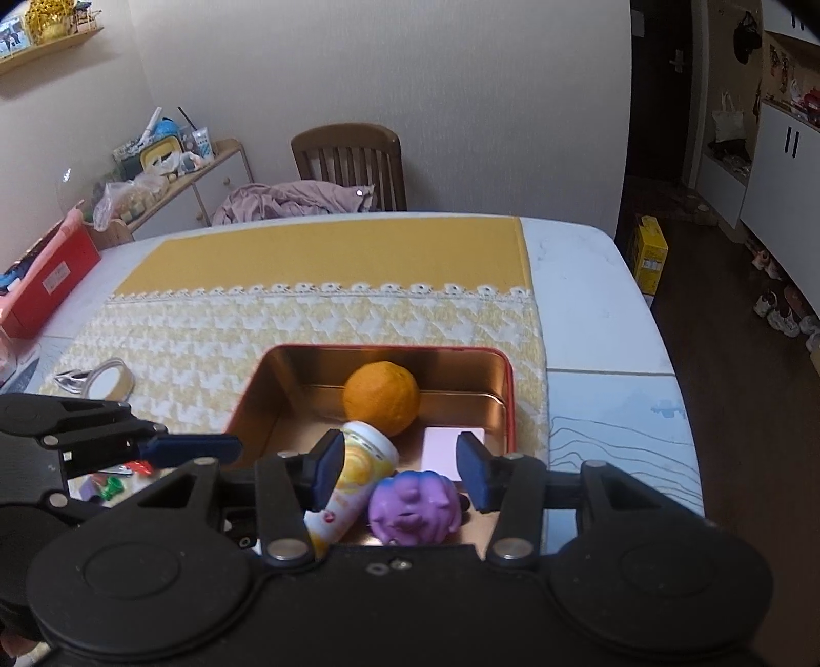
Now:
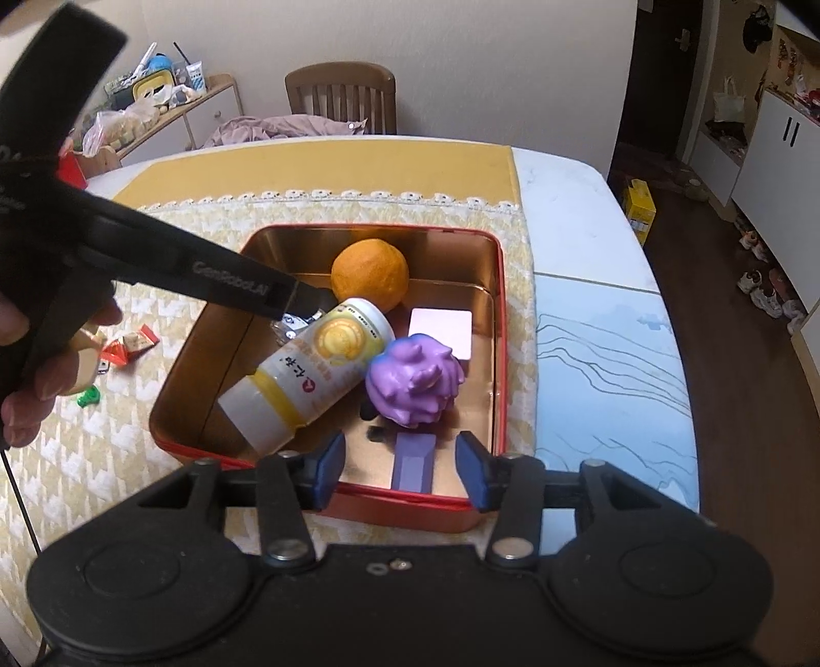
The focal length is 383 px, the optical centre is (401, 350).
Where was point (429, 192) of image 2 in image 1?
[439, 282]
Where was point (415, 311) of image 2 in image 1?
[428, 430]
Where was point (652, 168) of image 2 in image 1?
[661, 197]
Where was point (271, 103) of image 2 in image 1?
[279, 168]
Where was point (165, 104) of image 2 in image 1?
[174, 172]
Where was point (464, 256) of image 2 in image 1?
[474, 368]
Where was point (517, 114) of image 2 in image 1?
[523, 164]
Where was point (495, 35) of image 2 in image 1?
[494, 85]
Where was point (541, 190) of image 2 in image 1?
[552, 267]
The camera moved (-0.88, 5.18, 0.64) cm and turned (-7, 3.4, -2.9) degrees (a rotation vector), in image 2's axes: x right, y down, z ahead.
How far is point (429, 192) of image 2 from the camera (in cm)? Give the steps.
Same point in image 1: (439, 282)
Lens distortion: too large to triangulate
Estimated depth: about 40.1 cm
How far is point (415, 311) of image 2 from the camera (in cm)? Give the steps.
Same point in image 1: (428, 430)
Lens distortion: small
Without the rotation = (428, 430) rotated by (7, -3.4, 2.9) degrees = (402, 383)
Parallax in y = 383 - 311 = 72 px
Pixels from centre = 383 - 350 = 33 px
Depth = (focal length * move down - pixels from centre * move ahead) / parallax = (383 * 5.18 - 33 * 0.64) / 72 = (1983.94 - 21.12) / 72 = 1962.82 / 72 = 27.3 cm
